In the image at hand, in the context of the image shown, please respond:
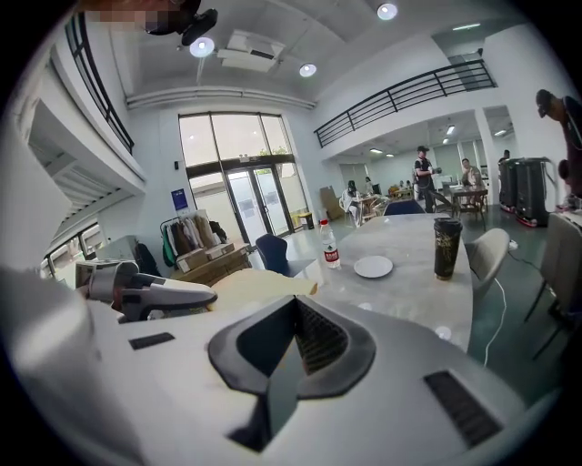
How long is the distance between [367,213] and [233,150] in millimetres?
4015

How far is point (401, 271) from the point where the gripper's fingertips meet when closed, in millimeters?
520

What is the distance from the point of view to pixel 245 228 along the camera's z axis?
148.85 inches

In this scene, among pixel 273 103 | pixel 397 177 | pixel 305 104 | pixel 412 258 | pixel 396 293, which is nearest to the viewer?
pixel 396 293

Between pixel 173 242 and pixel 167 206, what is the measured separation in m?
0.936

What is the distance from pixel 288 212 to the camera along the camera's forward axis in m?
4.548

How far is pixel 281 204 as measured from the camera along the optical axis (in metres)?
4.429

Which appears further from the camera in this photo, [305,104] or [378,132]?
[305,104]

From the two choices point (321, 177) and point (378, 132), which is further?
point (321, 177)

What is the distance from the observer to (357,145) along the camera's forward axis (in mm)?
3833

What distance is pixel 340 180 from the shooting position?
551.6cm

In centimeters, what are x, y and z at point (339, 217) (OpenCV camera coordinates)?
(168.1, -46.9, 500.5)

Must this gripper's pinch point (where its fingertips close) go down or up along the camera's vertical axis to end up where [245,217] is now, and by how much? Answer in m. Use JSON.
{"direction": "up", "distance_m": 0.410}

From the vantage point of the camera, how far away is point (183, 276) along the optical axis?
162.7 cm

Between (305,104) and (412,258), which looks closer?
(412,258)

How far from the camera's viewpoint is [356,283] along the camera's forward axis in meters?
0.457

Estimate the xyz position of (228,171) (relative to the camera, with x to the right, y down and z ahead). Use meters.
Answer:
(-1.838, -1.611, 3.431)

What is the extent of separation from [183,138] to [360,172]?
22.823 ft

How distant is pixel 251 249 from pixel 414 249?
150.64 inches

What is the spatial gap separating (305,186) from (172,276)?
173.67 inches

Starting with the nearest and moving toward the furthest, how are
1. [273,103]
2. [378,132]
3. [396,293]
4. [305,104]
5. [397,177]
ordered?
1. [396,293]
2. [378,132]
3. [273,103]
4. [305,104]
5. [397,177]

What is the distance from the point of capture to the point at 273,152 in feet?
13.741

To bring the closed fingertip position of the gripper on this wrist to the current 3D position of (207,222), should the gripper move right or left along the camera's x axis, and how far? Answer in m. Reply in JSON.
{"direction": "left", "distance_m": 1.851}

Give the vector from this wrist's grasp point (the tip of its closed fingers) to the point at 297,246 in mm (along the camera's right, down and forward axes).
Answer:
(79, 358, 3256)

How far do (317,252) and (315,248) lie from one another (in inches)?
9.00

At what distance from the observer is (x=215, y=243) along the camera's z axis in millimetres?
2671

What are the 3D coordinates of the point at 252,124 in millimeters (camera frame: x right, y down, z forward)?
(-1398, -3458, 3752)
